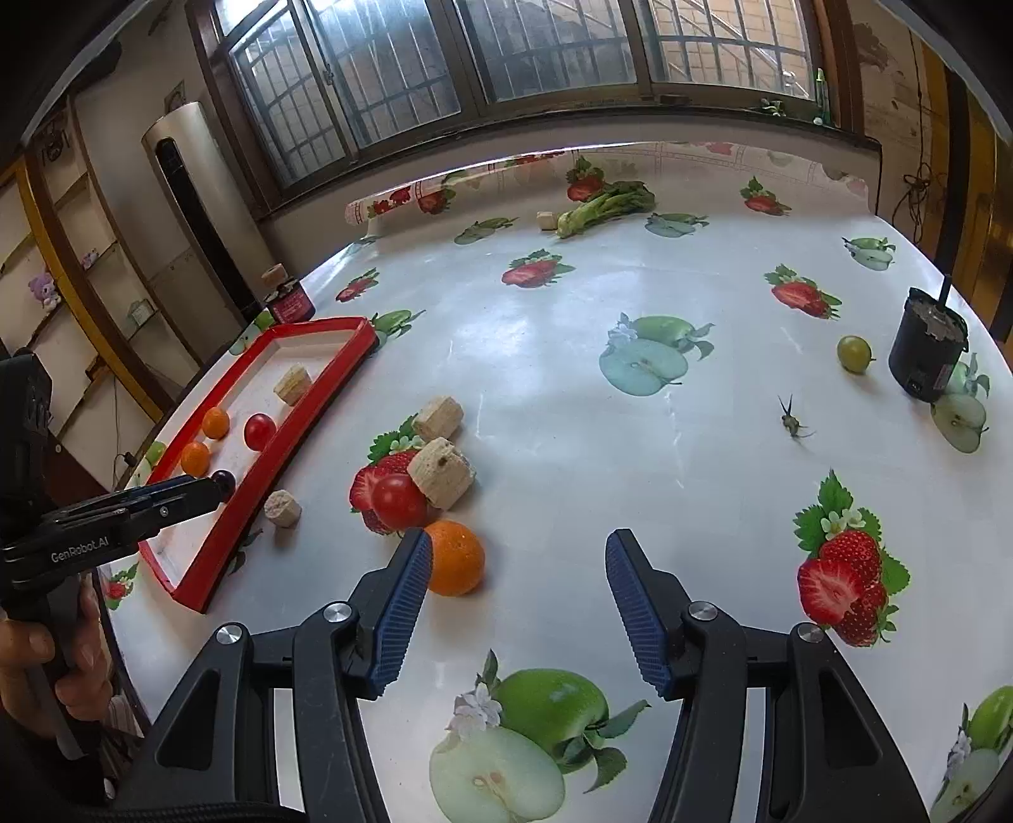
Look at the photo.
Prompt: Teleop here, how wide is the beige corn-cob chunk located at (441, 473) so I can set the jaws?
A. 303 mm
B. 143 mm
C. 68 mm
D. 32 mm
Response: D

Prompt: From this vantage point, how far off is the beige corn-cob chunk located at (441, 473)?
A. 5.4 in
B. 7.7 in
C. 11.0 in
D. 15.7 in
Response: B

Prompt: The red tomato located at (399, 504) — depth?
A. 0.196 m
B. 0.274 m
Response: A

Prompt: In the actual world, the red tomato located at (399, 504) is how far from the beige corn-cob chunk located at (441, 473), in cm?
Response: 2.9 cm

